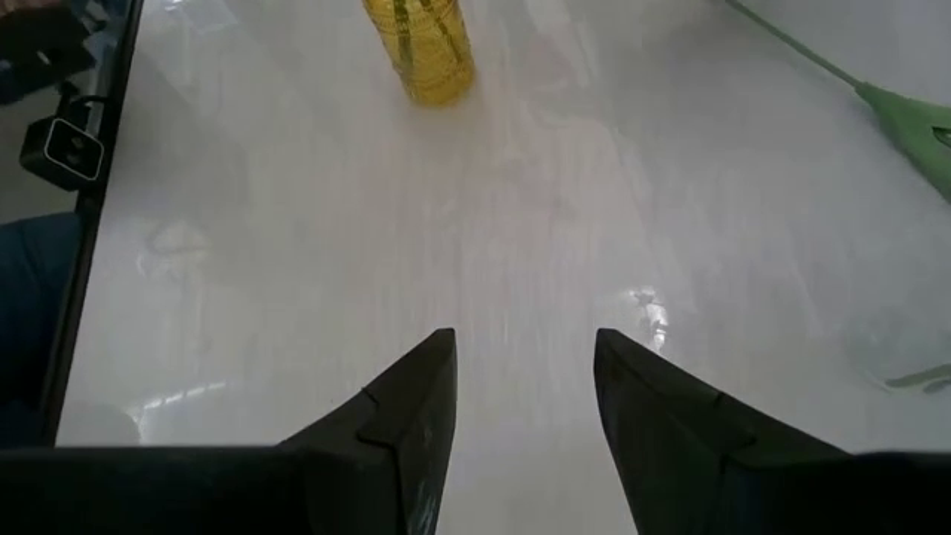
the green stem @ 797,45 target offset from the fingertips:
Right: 21.3 centimeters, up: 8.7 centimeters and forward: 27.7 centimeters
jaw alignment to the yellow vase @ 421,27:
Left: 5.3 centimeters and up: 9.7 centimeters
the yellow vase @ 421,27 depth:
33.2 centimeters
